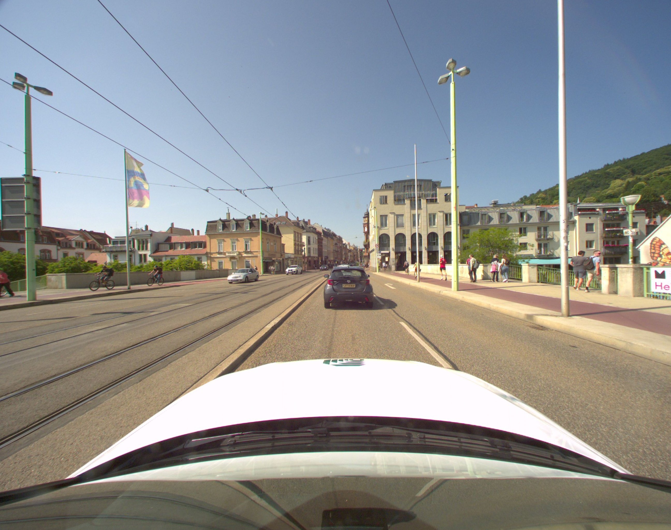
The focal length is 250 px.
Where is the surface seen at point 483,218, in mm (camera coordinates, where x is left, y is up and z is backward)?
(-25587, 7939, -44660)

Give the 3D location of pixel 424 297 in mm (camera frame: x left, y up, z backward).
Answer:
(-3891, -1530, -11586)

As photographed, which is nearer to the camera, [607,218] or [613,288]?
[613,288]

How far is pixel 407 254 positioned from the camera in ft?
146

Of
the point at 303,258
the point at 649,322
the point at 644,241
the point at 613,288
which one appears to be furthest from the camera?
the point at 303,258

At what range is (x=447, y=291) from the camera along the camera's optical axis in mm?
11904

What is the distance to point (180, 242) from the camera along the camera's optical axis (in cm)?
5067

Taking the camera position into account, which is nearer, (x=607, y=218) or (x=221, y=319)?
(x=221, y=319)

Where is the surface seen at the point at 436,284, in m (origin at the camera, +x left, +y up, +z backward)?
(-6.07, -1.27, -15.83)

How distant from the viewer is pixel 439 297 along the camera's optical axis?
37.0 ft

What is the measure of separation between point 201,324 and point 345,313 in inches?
156

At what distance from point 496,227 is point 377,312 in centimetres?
3788

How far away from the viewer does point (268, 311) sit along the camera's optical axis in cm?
781

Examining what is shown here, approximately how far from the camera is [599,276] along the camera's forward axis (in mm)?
10012

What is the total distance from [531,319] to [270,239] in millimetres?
50460

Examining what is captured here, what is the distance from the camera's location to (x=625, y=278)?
28.9 feet

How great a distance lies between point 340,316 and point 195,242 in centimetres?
5144

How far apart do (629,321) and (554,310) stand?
4.74 ft

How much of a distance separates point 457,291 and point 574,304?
445 centimetres

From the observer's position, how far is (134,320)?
23.5 feet

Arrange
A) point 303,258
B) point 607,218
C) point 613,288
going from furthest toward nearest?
point 303,258
point 607,218
point 613,288

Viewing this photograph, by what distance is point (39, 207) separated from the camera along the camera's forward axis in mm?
12664

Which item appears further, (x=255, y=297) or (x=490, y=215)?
(x=490, y=215)
